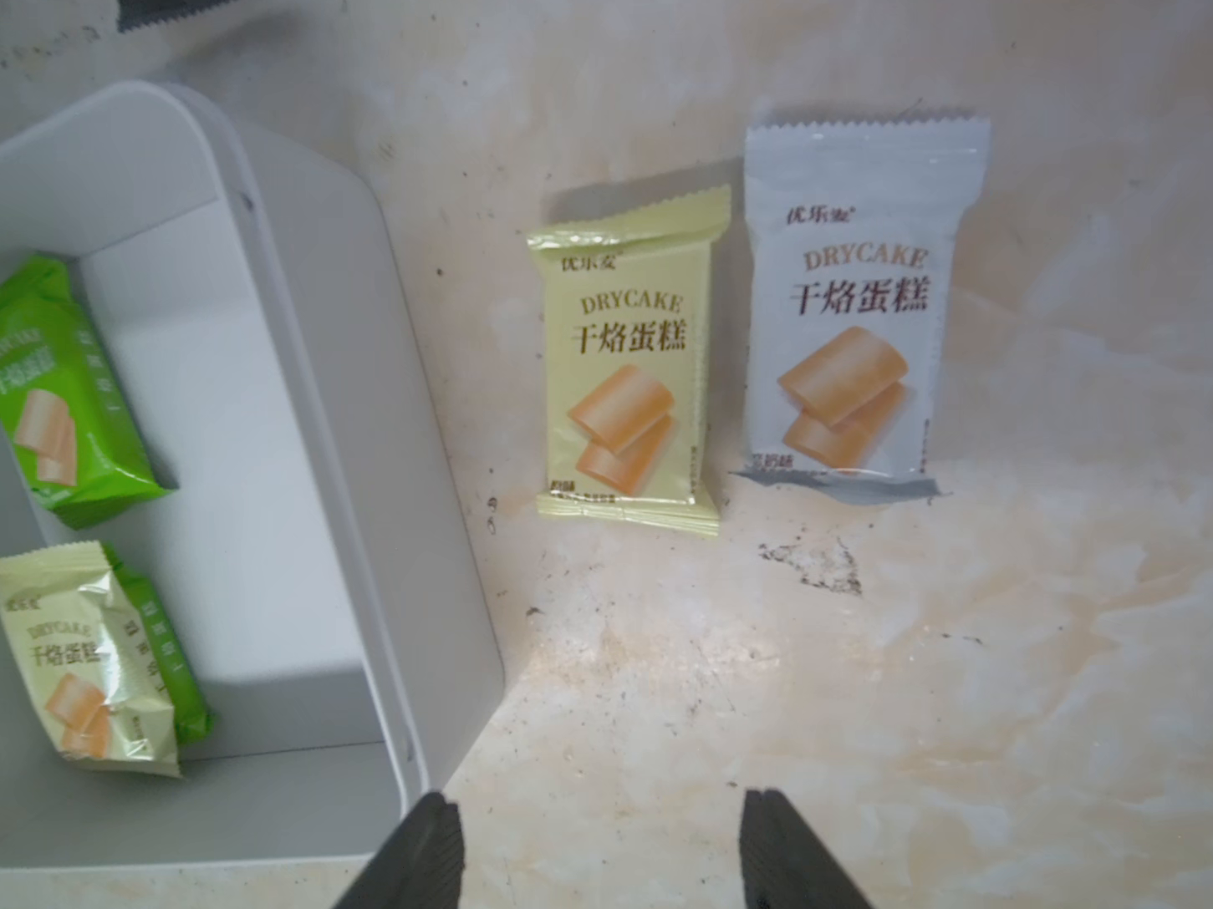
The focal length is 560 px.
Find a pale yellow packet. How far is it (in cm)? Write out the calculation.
Pixel: (82, 653)
Edge pixels: (25, 689), (149, 641)
Apparent size = sqrt((149 - 25)^2 + (689 - 641)^2) = 133 px
Actual size ≈ 4.7 cm
Depth = focal length * actual size / apparent size = 560 * 4.7 / 133 = 19.8 cm
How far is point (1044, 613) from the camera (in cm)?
15.3
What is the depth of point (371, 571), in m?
0.136
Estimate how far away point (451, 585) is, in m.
0.170
